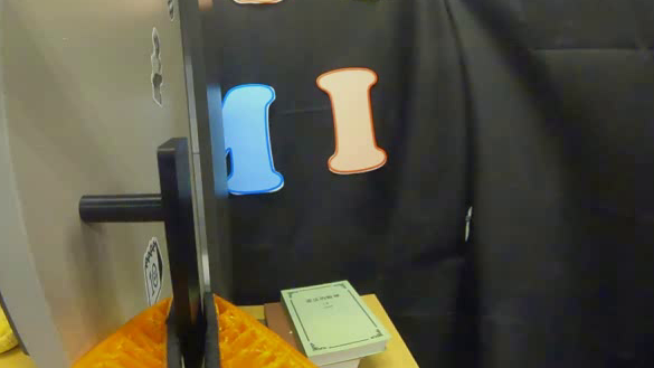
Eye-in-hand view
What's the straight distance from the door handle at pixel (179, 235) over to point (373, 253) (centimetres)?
98.7 cm
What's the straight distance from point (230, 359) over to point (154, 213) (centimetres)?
6.1 cm
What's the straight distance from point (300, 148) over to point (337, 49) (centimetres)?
31.7 cm
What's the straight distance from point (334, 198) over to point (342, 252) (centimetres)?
18.2 cm
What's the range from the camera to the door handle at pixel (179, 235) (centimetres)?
10.1 cm
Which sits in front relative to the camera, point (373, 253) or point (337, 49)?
point (337, 49)
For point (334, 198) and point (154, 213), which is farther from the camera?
point (334, 198)
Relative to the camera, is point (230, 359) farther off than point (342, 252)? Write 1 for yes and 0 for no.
0
